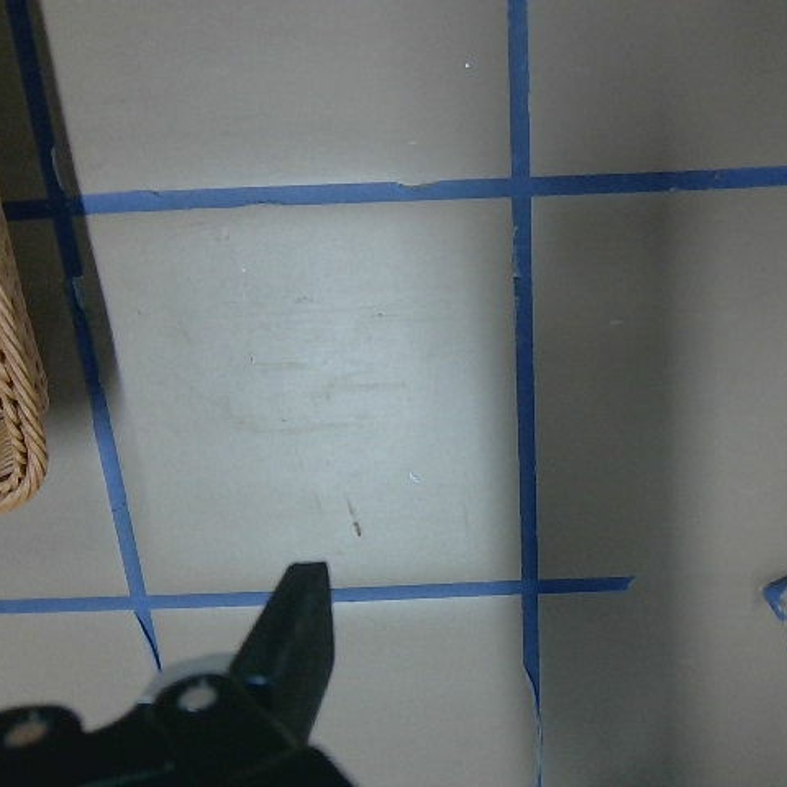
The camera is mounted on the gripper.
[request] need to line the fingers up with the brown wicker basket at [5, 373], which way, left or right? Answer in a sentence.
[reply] That's left.
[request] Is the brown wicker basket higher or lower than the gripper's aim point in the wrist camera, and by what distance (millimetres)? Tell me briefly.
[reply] Looks like 4 millimeters up.
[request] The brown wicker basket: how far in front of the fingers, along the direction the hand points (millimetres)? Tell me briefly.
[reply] 205 millimeters forward.
